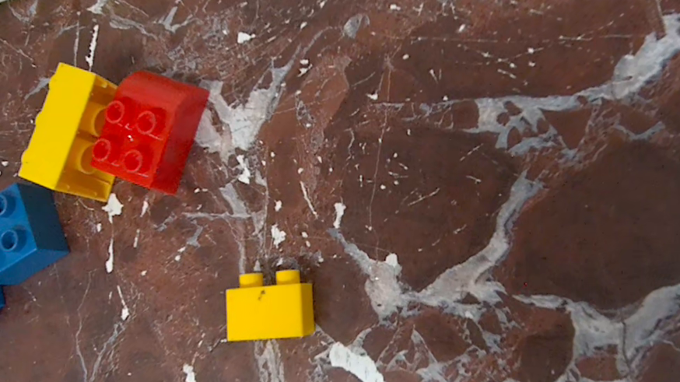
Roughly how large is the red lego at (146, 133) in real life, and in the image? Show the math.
True span ≈ 4.5 cm
Opposite edges: (131, 181), (165, 78)
Span in pixels = √((165 − 131)² + (181 − 78)²) = 108 px
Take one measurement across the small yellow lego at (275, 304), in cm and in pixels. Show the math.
True span ≈ 3.5 cm
Opposite edges: (226, 307), (312, 302)
Span in pixels = √((312 − 226)² + (307 − 302)²) = 86 px
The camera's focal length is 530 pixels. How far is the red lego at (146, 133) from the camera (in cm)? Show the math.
Depth = focal length × true span / span in pixels = 530 × 4.5 / 108 = 22.1 cm
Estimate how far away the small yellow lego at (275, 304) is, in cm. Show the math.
Depth = focal length × true span / span in pixels = 530 × 3.5 / 86 = 21.6 cm
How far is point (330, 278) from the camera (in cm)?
22.0
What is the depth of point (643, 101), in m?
0.20
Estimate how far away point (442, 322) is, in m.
0.21
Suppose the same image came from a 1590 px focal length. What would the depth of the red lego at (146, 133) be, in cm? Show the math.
Depth = focal length × true span / span in pixels = 1590 × 4.5 / 108 = 66.2 cm
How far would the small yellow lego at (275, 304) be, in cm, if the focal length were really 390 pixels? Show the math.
Depth = focal length × true span / span in pixels = 390 × 3.5 / 86 = 15.9 cm
